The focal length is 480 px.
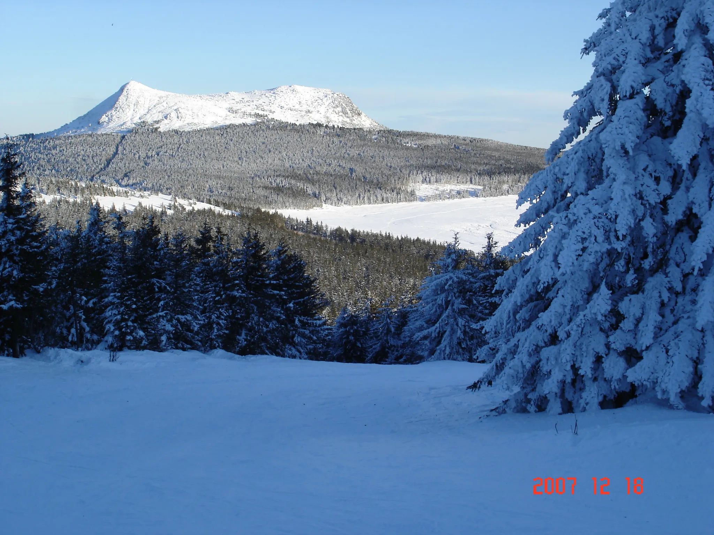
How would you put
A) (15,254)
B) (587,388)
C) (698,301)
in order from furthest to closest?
(15,254)
(587,388)
(698,301)

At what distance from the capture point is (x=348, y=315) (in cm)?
3747

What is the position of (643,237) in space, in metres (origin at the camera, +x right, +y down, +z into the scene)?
(4.82, -0.51, 8.02)

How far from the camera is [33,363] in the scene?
16422mm

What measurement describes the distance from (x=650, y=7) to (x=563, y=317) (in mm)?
5592

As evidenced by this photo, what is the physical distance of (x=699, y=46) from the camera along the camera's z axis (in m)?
7.47

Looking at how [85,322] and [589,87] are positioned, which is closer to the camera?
[589,87]

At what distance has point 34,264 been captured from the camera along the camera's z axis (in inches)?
778

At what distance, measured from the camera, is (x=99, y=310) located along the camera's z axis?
2942 cm

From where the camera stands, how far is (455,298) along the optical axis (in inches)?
1134

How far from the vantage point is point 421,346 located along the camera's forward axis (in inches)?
1265

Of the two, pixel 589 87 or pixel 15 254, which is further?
pixel 15 254

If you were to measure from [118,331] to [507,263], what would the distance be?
3318cm

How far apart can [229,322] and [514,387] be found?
1999 centimetres

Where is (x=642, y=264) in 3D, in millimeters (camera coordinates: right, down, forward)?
(4937, -57, 8273)

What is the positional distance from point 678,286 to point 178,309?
25.6 meters

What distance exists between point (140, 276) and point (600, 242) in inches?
963

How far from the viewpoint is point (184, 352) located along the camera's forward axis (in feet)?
70.3

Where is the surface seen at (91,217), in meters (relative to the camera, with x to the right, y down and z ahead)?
(-15.90, -2.98, 28.64)

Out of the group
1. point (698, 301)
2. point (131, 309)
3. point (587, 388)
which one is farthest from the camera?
point (131, 309)

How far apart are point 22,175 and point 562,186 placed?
68.8ft

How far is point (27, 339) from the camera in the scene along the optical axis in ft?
68.3

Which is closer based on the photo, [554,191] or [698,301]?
[698,301]
